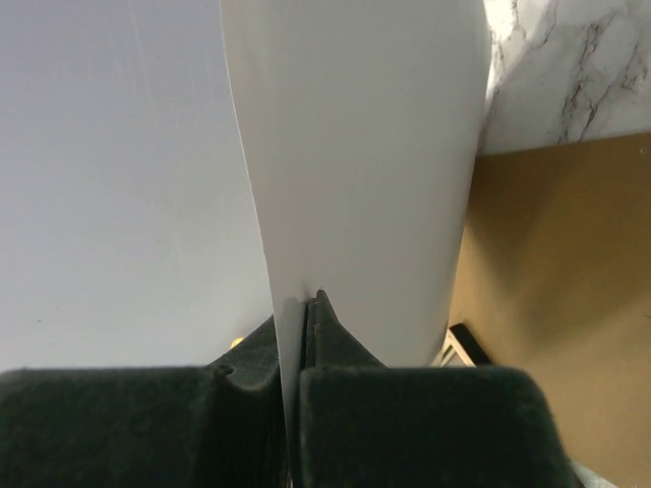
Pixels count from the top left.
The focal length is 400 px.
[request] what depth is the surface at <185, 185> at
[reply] 49.5 centimeters
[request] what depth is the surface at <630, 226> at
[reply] 29.2 centimeters
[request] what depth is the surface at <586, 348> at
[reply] 34.8 centimeters
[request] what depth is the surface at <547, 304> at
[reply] 37.5 centimeters
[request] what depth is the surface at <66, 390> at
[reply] 3.3 centimeters
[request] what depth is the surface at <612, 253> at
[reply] 30.8 centimeters
